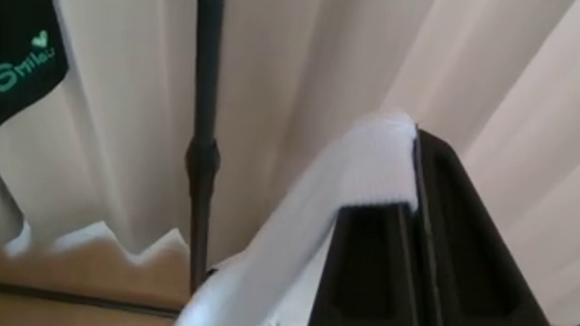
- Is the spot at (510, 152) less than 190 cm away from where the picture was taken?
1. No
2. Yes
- 2. Yes
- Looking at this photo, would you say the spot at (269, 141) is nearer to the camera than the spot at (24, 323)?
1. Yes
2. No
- 1. Yes
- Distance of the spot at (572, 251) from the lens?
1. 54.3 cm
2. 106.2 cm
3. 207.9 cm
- 2. 106.2 cm
